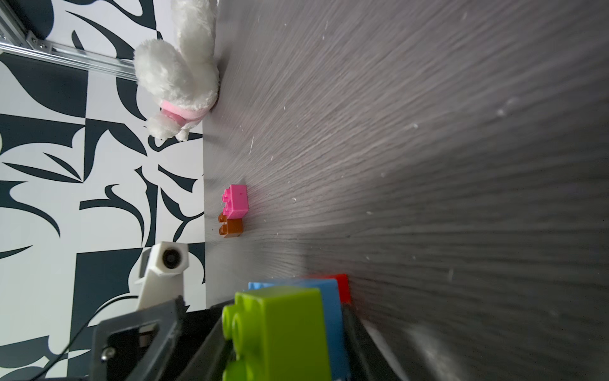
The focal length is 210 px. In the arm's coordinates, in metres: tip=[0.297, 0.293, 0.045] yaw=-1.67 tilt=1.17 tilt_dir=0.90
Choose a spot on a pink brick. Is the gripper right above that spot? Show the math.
Pink brick: pixel (236, 197)
Spot straight below the gripper: (342, 302)
Gap right in the image ~ -0.166 m
Gap up in the image ~ 0.053 m
Image right, in the arm's axes = (cos(yaw), sin(yaw)) = (cos(-1.67), sin(-1.67)) = (-0.099, -0.995)
Image up, in the arm's axes = (-sin(yaw), cos(yaw)) = (0.995, -0.099)
Move = gap right * image right + gap up * image up = -0.166 * (-0.099, -0.995) + 0.053 * (0.995, -0.099) = (0.069, 0.160) m
New position = tip + move = (0.297, 0.293) + (0.069, 0.160) = (0.366, 0.453) m
Length of the move = sqrt(0.069**2 + 0.160**2) = 0.174 m
Lined up (within 0.02 m)? 0.174 >= 0.02, so no
